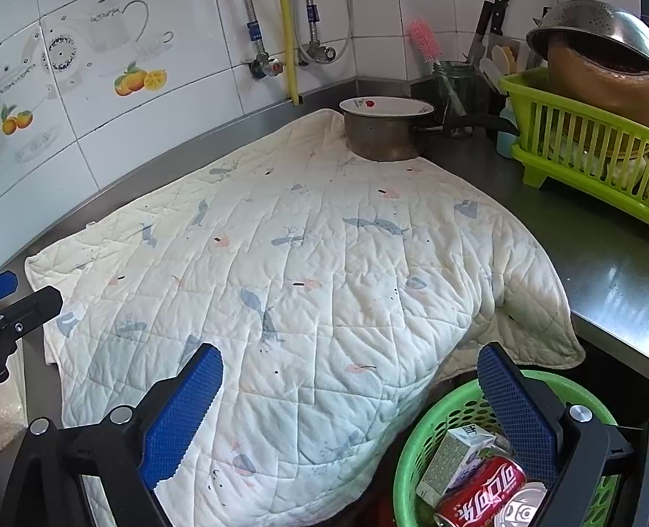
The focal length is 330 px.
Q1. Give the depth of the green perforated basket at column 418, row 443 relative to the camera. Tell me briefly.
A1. 29.6 cm from the camera.

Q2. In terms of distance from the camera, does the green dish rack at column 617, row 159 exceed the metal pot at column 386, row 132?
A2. no

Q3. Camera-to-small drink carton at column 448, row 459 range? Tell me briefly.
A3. Around 32.7 cm.

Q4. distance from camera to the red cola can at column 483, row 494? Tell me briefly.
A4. 27.2 cm.

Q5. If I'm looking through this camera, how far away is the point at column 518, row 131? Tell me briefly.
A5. The depth is 44.2 cm.

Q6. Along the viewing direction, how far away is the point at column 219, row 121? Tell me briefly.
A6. I'd say 60.0 cm.

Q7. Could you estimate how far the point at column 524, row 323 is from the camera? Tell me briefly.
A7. That's 37.0 cm.

